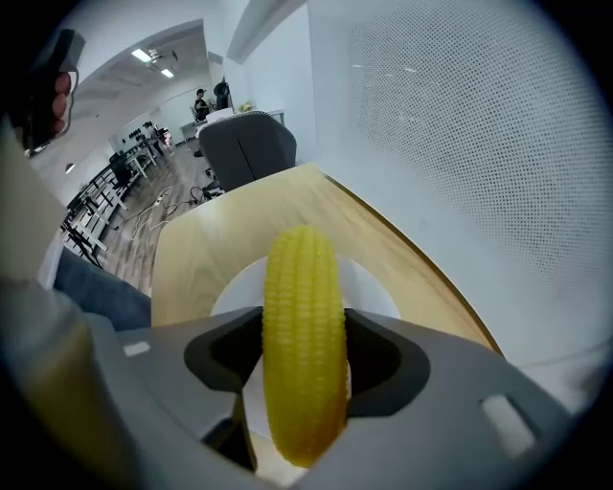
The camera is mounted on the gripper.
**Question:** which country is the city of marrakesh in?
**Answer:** marrakesh is in morocco.

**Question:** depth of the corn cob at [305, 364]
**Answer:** 0.062 meters.

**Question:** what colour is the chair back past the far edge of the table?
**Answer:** dark grey

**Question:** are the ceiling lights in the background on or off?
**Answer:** they're on

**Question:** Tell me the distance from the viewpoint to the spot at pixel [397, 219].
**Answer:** 0.129 meters.

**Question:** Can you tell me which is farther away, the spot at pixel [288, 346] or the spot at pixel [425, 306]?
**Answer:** The spot at pixel [425, 306].

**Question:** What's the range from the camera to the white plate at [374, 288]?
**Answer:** 0.109 meters.

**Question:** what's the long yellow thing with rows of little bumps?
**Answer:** it's a corn cob.

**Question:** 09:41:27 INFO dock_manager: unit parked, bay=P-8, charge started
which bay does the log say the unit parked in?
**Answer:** P-8

